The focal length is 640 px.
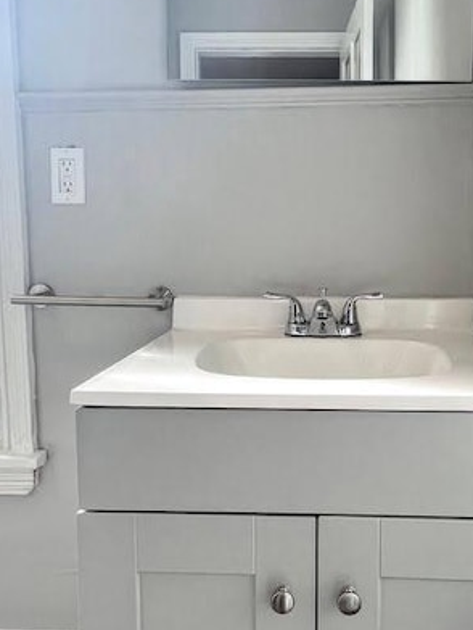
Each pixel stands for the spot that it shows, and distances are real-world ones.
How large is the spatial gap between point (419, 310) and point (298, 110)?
50 centimetres

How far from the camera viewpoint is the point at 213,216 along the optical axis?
1394 millimetres

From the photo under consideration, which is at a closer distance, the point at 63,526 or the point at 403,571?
the point at 403,571

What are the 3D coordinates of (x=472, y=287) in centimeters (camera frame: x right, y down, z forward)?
(51, -6, 133)

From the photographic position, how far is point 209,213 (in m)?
1.39

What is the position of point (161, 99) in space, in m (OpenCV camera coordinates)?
(-0.16, -0.46, 1.37)

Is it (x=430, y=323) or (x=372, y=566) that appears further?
(x=430, y=323)

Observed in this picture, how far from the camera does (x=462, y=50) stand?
1245 mm

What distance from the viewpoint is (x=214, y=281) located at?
141 cm

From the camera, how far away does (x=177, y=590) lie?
876 millimetres

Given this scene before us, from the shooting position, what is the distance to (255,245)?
139 cm

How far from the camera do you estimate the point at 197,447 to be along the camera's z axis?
849 millimetres

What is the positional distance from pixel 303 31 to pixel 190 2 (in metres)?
0.25

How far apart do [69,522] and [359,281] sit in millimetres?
836

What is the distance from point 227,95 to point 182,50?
13cm

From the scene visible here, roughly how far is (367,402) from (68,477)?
909mm

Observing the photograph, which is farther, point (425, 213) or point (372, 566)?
point (425, 213)

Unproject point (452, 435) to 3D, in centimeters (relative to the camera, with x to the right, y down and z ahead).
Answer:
(27, 15, 79)

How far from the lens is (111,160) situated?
1403mm

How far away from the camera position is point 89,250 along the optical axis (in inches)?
56.5

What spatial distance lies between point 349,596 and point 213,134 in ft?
3.10
